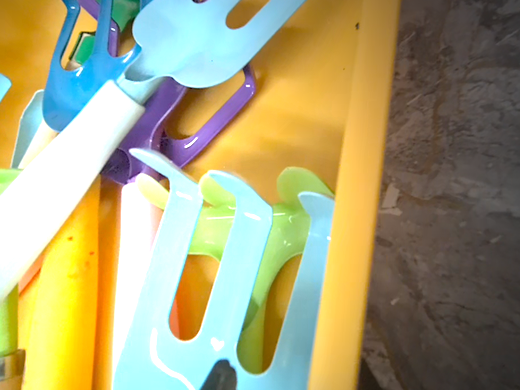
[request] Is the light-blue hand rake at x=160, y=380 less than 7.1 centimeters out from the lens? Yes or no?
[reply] no
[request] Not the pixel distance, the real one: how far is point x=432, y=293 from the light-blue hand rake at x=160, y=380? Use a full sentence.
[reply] In the real scene, point x=432, y=293 and the light-blue hand rake at x=160, y=380 are separated by 9.2 centimeters, point to point.
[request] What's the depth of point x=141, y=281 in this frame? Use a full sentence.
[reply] The range from the camera to point x=141, y=281 is 14.8 centimeters.
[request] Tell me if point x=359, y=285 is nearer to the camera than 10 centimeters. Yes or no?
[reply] yes
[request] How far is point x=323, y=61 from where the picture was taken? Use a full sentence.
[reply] Measured from the camera, point x=323, y=61 is 15.6 centimeters away.
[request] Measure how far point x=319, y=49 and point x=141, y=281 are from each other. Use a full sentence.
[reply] Point x=319, y=49 and point x=141, y=281 are 11.2 centimeters apart.
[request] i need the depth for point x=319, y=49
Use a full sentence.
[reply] The z-distance from the camera to point x=319, y=49 is 15.8 centimeters.
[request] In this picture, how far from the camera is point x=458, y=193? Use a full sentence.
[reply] Relative to the camera, point x=458, y=193 sits at a depth of 12.8 centimeters.
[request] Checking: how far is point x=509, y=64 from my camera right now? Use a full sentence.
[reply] The distance from the camera to point x=509, y=64 is 12.7 centimeters.
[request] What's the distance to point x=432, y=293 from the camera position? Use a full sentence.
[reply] Seen from the camera, point x=432, y=293 lies at a depth of 12.6 centimeters.
